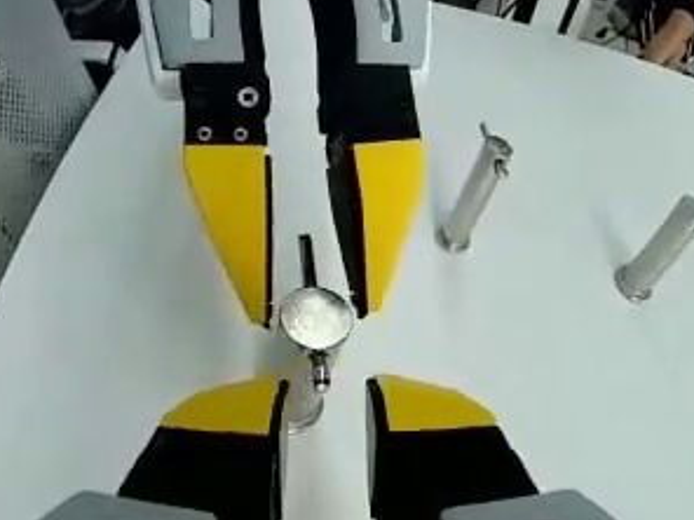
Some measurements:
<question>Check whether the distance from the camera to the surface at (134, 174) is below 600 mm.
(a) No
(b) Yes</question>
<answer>(b) Yes</answer>
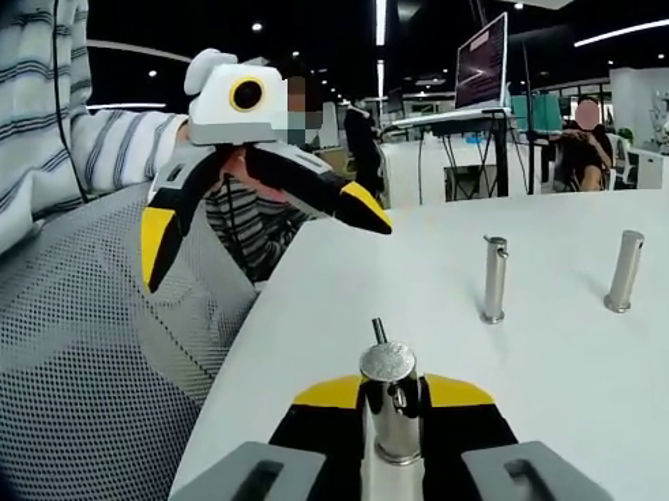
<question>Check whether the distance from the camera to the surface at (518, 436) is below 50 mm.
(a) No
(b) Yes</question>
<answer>(a) No</answer>
